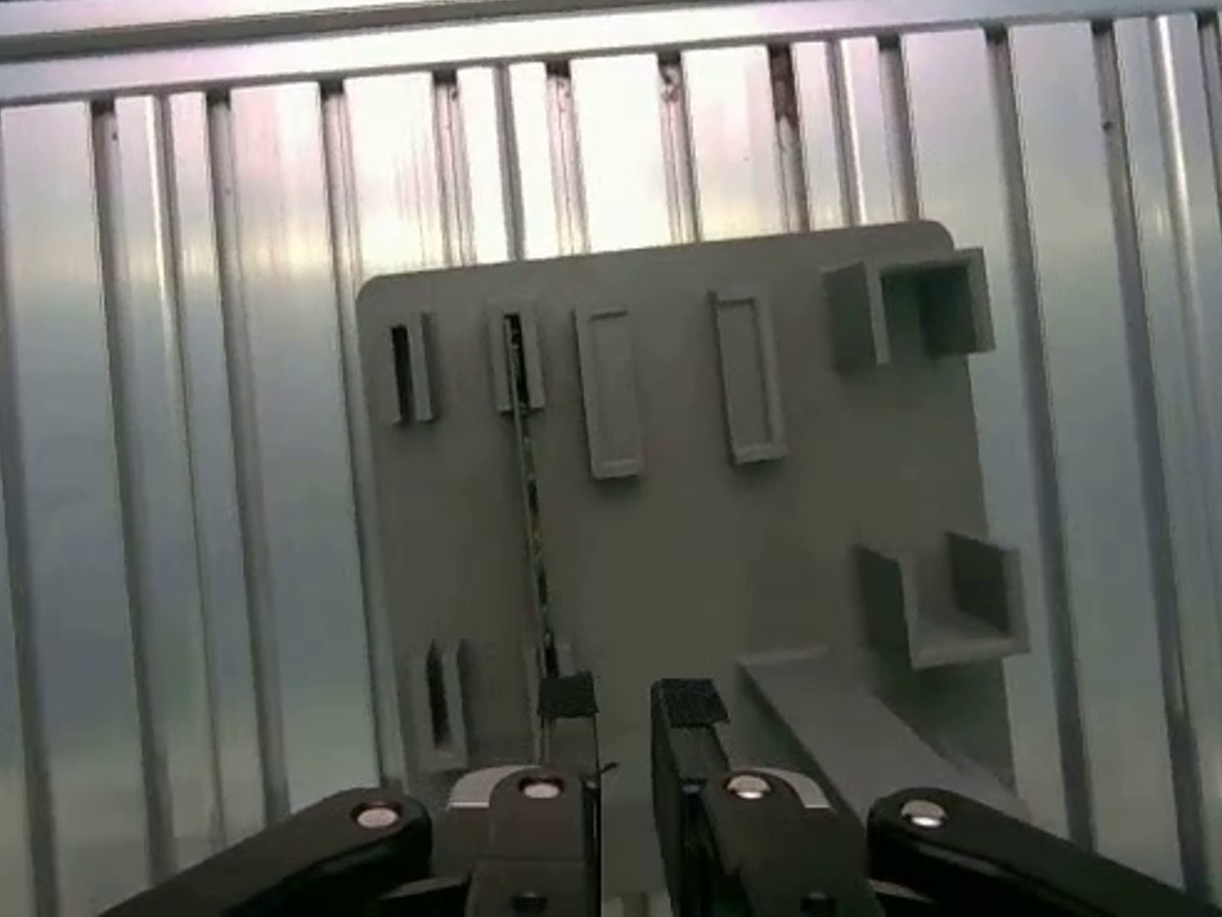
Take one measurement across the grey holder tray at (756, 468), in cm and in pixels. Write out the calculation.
True span ≈ 20.5 cm
Edge pixels: (385, 596), (985, 532)
Span in the image = sqrt((985 - 385)^2 + (596 - 532)^2) = 603 px
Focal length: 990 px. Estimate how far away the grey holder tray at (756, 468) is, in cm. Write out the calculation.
Distance = focal length * true span / span in the image = 990 * 20.5 / 603 = 33.7 cm
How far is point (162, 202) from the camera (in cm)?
34.1
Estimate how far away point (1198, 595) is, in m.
0.346
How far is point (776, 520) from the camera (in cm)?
33.4
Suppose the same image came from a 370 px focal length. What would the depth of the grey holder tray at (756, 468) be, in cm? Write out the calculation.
Distance = focal length * true span / span in the image = 370 * 20.5 / 603 = 12.6 cm
